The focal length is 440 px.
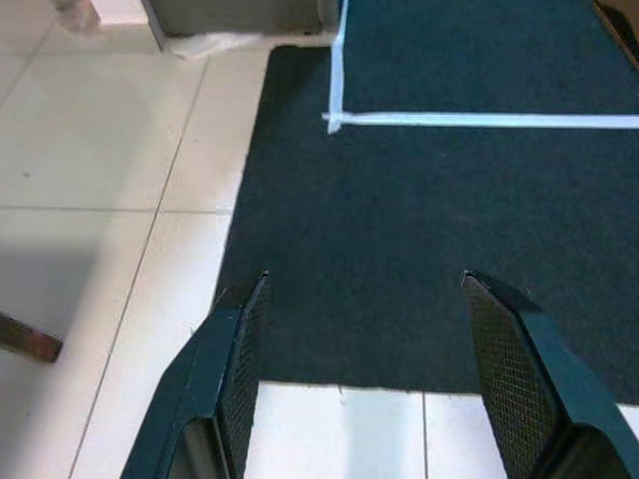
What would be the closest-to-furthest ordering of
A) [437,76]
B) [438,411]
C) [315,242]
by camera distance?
[438,411] < [315,242] < [437,76]

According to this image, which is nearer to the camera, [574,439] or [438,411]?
[574,439]

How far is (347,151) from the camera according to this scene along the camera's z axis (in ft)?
3.139

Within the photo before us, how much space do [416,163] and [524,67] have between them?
0.402 metres

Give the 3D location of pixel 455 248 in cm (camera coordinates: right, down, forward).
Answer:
(25.4, 1.7, 81.5)

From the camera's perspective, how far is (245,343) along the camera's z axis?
0.275 ft

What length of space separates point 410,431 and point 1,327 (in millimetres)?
652

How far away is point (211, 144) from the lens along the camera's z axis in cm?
100.4

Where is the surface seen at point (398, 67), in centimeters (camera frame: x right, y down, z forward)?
(19.8, -42.9, 107.9)

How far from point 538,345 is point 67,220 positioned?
1.034m

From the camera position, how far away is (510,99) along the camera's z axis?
3.256 feet

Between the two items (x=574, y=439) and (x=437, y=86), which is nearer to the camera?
(x=574, y=439)

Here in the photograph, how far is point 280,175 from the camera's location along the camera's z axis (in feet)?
3.081

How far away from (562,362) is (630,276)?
851 mm

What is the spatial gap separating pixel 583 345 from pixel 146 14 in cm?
121.6

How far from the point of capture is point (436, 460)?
0.645 metres

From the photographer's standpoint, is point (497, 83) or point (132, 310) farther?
point (497, 83)

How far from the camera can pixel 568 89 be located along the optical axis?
0.992 metres

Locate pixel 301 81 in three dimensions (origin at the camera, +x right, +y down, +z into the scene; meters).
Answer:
(-0.046, -0.395, 1.083)

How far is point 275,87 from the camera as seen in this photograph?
1080mm

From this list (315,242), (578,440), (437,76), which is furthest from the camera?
(437,76)

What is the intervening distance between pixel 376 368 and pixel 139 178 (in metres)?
0.656

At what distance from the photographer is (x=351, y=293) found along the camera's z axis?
78.8cm
